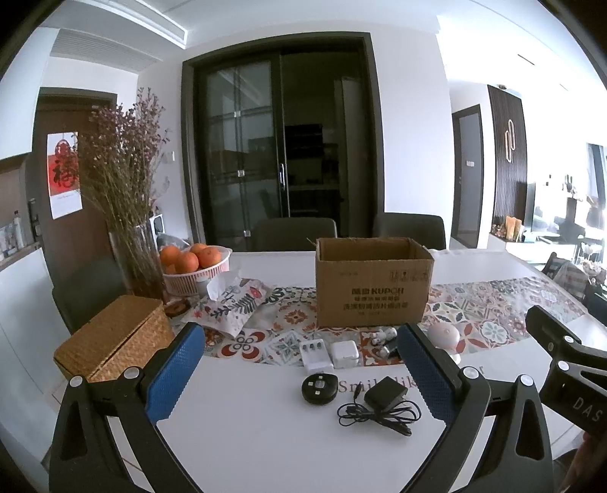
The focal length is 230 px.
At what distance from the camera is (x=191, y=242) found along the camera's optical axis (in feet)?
6.181

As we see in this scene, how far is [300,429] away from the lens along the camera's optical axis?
0.258 meters

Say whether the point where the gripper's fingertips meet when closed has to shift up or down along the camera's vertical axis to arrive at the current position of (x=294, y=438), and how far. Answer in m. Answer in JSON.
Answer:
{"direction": "down", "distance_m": 0.208}

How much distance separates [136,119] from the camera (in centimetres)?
36.9

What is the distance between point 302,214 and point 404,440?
1.851m

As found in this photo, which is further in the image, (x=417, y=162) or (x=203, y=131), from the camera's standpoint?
(x=203, y=131)

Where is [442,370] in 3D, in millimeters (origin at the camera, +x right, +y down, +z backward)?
(51, 41, -66)

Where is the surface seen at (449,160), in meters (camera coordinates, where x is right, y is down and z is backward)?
(1.138, -0.742, -1.409)

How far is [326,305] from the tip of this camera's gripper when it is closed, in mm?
319

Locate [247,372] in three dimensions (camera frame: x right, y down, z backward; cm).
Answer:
(-9.4, 20.1, -36.6)

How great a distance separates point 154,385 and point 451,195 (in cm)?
197.3

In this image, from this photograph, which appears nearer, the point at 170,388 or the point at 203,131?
the point at 170,388

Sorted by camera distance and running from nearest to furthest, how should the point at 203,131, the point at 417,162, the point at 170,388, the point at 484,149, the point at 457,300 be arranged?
the point at 170,388, the point at 457,300, the point at 417,162, the point at 203,131, the point at 484,149

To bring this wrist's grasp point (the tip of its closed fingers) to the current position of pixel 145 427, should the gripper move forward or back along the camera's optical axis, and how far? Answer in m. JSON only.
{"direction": "back", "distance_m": 0.090}

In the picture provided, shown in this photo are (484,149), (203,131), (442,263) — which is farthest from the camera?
(484,149)

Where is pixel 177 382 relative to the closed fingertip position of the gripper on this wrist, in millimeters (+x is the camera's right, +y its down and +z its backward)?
(-49, 15, 56)

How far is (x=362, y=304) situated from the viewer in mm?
437

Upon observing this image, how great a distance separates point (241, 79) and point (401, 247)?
1842 mm

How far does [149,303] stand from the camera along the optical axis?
1.326 ft

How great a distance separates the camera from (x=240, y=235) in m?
1.955

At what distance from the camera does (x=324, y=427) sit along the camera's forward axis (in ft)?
0.853

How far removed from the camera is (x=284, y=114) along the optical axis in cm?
155.3

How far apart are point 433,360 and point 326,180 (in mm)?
1889

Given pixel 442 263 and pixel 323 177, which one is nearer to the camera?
pixel 442 263

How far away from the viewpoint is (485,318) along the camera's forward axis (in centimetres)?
41.7

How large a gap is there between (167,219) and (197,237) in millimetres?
350

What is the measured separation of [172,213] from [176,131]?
0.721m
